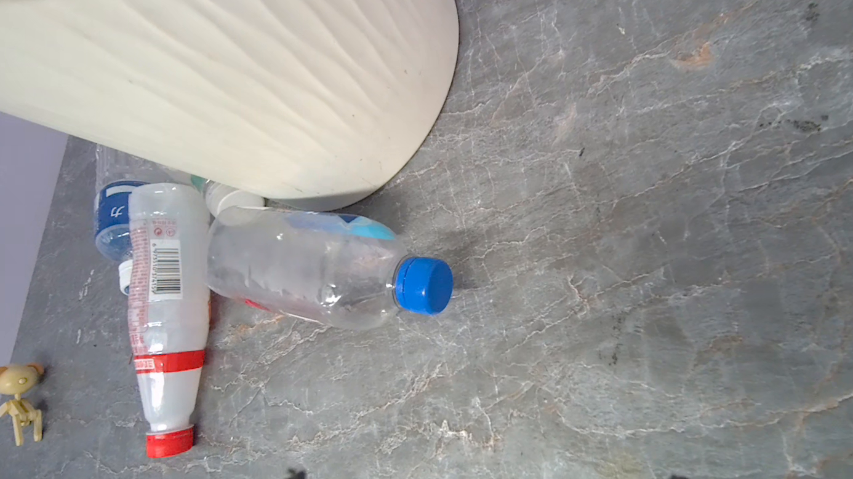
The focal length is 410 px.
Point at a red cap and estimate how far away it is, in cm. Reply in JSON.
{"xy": [167, 443], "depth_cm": 32.5}
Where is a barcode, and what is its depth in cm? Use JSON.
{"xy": [164, 249], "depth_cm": 33.2}
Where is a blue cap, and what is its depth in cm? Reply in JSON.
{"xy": [426, 274], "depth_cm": 22.6}
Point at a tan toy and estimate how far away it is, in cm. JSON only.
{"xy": [12, 379], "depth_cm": 45.3}
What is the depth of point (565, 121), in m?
0.258
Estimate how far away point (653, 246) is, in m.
0.222
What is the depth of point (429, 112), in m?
0.292
